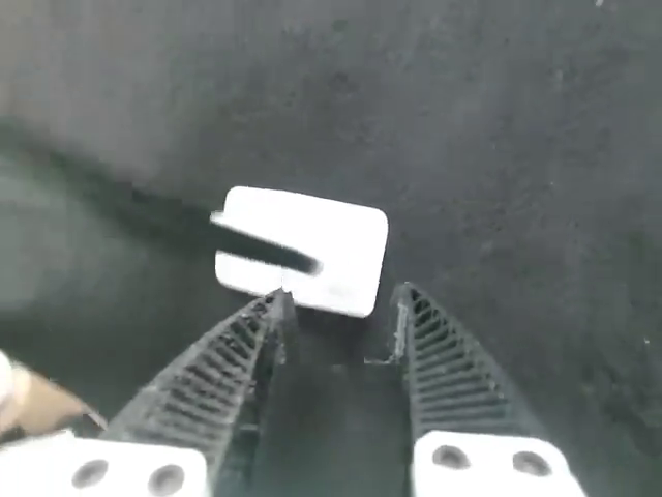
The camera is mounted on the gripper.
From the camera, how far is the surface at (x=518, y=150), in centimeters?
14.3 cm.
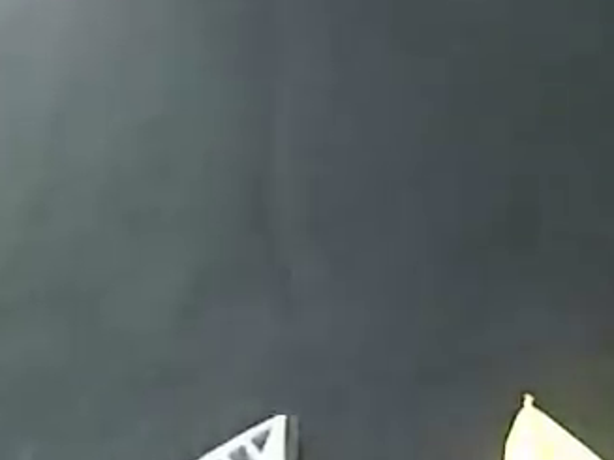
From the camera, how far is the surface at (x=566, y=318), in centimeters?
27.0 cm.
